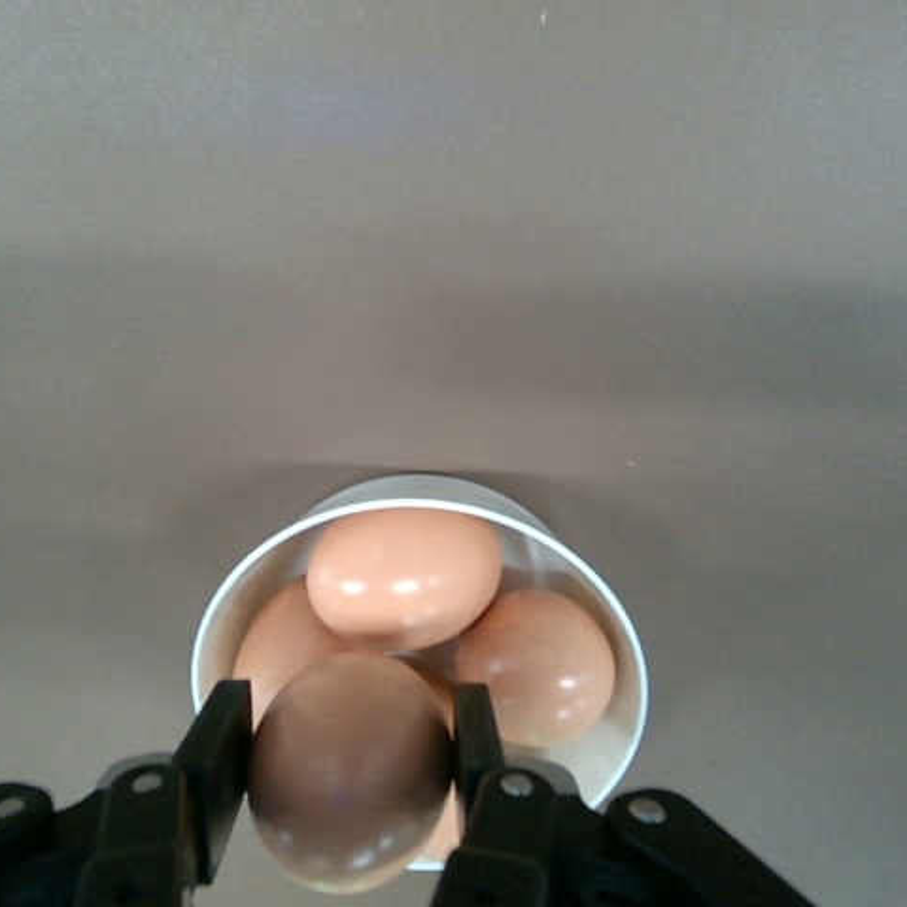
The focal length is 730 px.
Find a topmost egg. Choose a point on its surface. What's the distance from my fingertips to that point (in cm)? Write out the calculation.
Where the fingertips would meet: pixel (355, 722), depth ≈ 16.4 cm
Topmost egg: pixel (401, 577), depth ≈ 17.3 cm
Ahead = object depth - fingertip depth = 17.3 - 16.4 = 0.9 cm
Right of the fingertips ≈ 1.0 cm
Down from the fingertips ≈ -3.1 cm
Total distance = √(ahead² + right² + down²) = √(0.9² + 1.0² + (-3.1)²) = 3.4 cm
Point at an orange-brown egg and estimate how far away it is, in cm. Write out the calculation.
Position in the image: (543, 656)
Edges: (483, 614), (593, 723)
Size in pixels = √((593 - 483)² + (723 - 614)²) = 155 px
Real size ≈ 3.9 cm
Distance = focal length · real size / size in pixels = 730 · 3.9 / 155 = 18.4 cm
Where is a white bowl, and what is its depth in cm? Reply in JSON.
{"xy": [539, 562], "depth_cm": 20.0}
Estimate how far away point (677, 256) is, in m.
0.191
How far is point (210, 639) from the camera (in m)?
0.191
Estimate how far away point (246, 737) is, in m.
0.153
